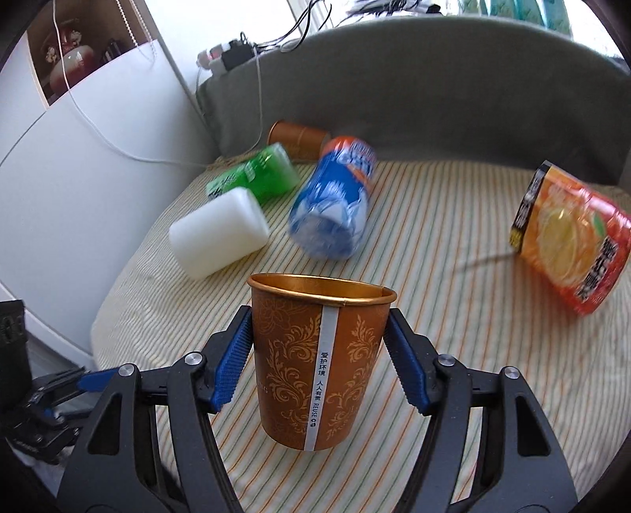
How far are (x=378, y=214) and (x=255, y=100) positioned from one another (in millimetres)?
294

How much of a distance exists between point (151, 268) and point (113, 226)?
0.182 meters

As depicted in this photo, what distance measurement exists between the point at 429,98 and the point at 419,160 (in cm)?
9.4

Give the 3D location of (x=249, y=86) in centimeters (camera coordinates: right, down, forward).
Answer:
(-11.4, -27.5, 33.2)

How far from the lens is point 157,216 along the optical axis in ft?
1.468

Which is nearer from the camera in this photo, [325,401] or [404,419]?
[325,401]

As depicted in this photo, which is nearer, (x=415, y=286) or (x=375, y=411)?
(x=375, y=411)

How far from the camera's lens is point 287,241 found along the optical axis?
248 millimetres

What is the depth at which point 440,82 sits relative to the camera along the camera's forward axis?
8.18 inches

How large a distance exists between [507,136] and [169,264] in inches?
18.98

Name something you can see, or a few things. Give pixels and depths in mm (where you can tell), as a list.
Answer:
- orange paper cup (319,356): 81 mm
- striped cushion (433,244): 189 mm
- white cabinet (78,178)
- orange juice carton (572,236)

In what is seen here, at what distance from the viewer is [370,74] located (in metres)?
0.241

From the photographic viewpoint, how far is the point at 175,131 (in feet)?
1.426

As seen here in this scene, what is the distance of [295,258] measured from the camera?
9.06 inches

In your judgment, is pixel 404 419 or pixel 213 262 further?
pixel 213 262

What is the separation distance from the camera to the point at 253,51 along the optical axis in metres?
0.305

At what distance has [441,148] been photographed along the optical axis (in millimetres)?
272

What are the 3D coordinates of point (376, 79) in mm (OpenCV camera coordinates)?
(75, -213, 244)
